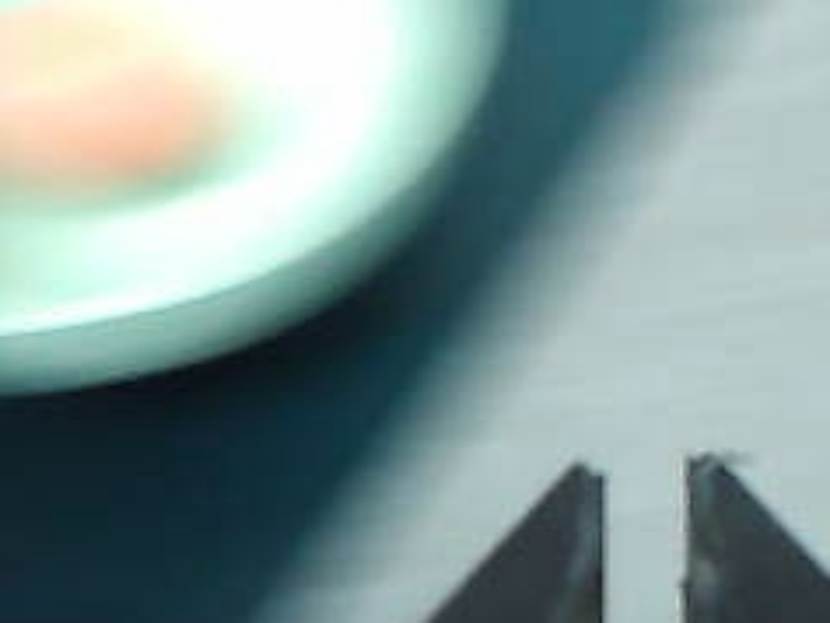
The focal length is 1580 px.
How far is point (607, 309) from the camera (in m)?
0.36
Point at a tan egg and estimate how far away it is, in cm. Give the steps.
Pixel: (64, 96)
Edge pixels: (42, 5), (88, 189)
Span in pixels = √((88 − 42)² + (189 − 5)²) = 190 px
Real span ≈ 4.4 cm
Depth = focal length × real span / span in pixels = 1580 × 4.4 / 190 = 36.6 cm
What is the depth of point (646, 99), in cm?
40.5
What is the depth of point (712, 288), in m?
0.37
